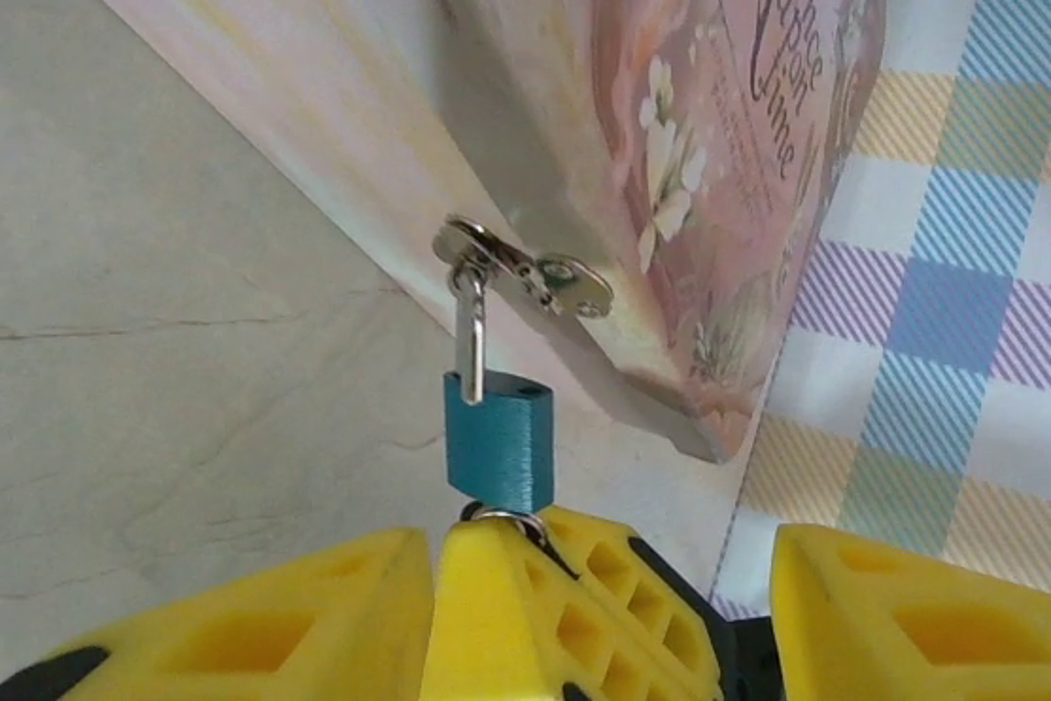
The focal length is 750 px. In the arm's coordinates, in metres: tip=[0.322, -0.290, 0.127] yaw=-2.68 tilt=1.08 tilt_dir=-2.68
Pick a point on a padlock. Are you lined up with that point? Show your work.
Padlock: at (499, 443)
Spot straight below the gripper: (99, 361)
Offset right in the image ≈ 0.032 m
Offset up in the image ≈ -0.018 m
Image right, in the arm's axes = (cos(yaw), sin(yaw)) = (cos(-2.68), sin(-2.68)) = (-0.895, -0.445)
Image up, in the arm's axes = (-sin(yaw), cos(yaw)) = (0.445, -0.895)
Move = offset right · image right + offset up · image up = 0.032 · (-0.895, -0.445) + (-0.018) · (0.445, -0.895) = (-0.037, 0.002) m
New position = tip + move = (0.322, -0.290) + (-0.037, 0.002) = (0.285, -0.288) m
Length of the move = √((-0.037)² + 0.002²) = 0.037 m
Lined up (within 0.02 m)? 0.037 ≥ 0.02, so no
